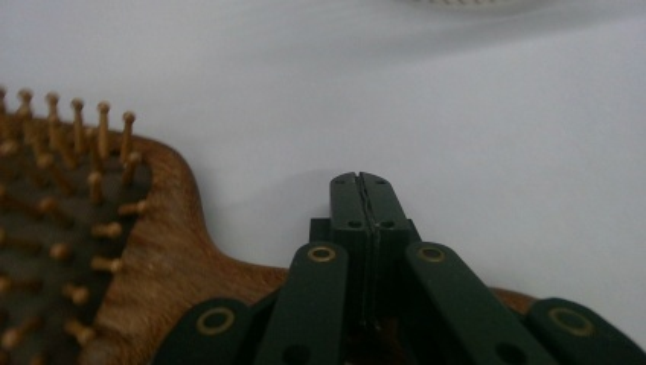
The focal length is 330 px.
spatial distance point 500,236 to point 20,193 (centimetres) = 14
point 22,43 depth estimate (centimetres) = 14
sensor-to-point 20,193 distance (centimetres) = 9
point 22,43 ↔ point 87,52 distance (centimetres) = 3
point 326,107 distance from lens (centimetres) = 13
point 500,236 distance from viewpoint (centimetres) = 11
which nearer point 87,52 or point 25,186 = point 25,186
